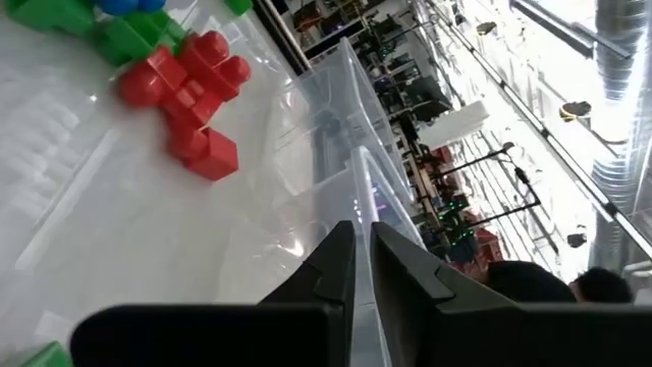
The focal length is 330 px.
Down or up — which way should the gripper shift in the frame to retreat from the green block near column 134, row 34?
down
Judging by the picture, is the green block near column 134, row 34 right of the gripper or left of it?
left
Does the green block near column 134, row 34 need to move down or up in the image so that it reaches the red block near column 214, row 164?
down
